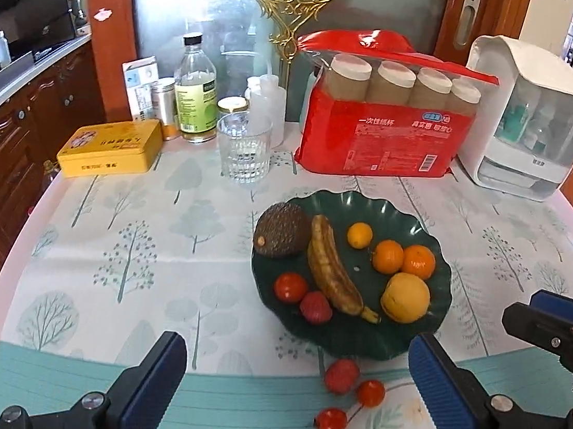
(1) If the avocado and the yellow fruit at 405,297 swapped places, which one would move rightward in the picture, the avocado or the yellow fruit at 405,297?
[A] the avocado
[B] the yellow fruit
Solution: A
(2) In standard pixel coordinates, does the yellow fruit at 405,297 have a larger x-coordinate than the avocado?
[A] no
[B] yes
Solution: B
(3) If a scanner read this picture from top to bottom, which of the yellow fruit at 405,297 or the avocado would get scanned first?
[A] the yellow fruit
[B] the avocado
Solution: B
